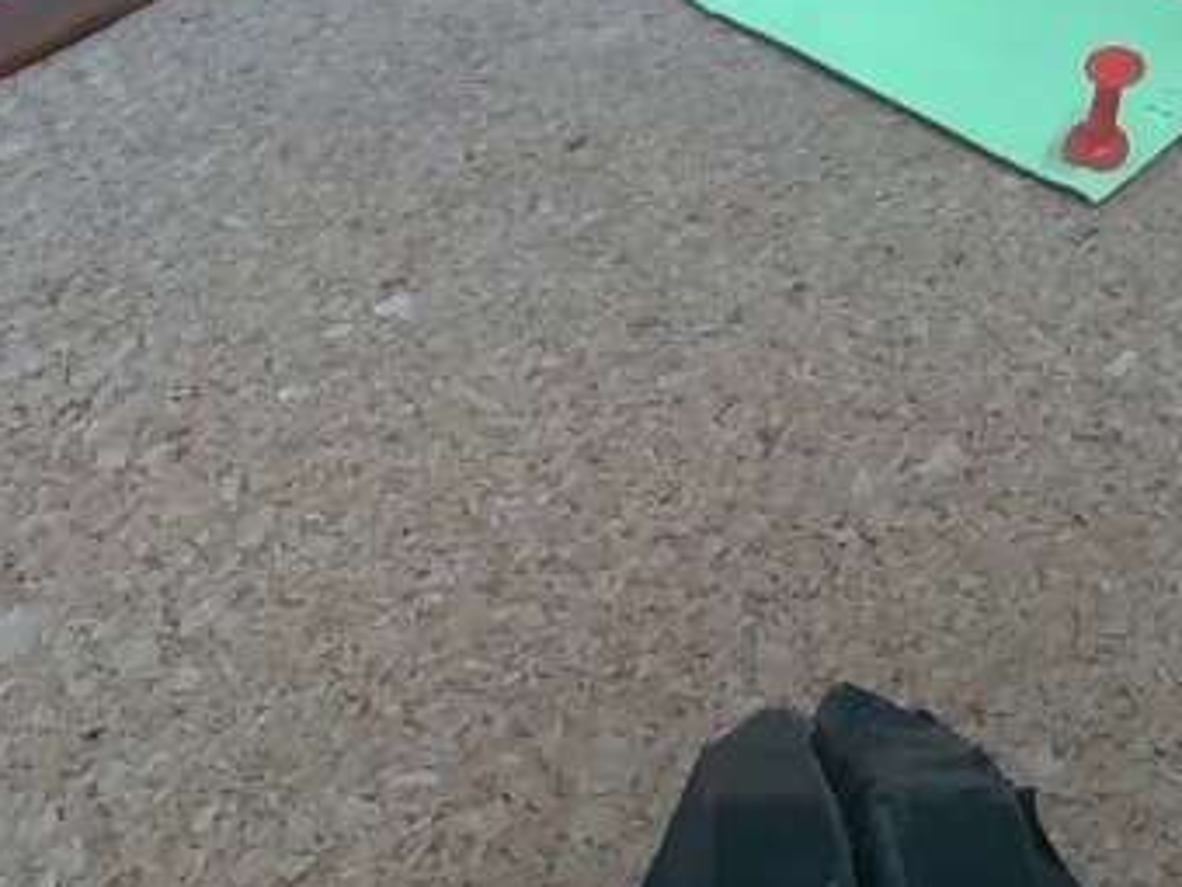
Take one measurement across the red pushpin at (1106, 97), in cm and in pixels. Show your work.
Actual size: about 1.5 cm
Edges: (1092, 169), (1117, 47)
Size in the image = sqrt((1117 - 1092)^2 + (169 - 47)^2) = 125 px
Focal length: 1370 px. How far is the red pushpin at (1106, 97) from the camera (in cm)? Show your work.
Depth = focal length * actual size / size in the image = 1370 * 1.5 / 125 = 16.4 cm
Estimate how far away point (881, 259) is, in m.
0.15
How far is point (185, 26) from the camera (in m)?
0.19
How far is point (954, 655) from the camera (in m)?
0.12
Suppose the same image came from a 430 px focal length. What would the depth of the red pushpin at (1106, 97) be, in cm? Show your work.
Depth = focal length * actual size / size in the image = 430 * 1.5 / 125 = 5.2 cm
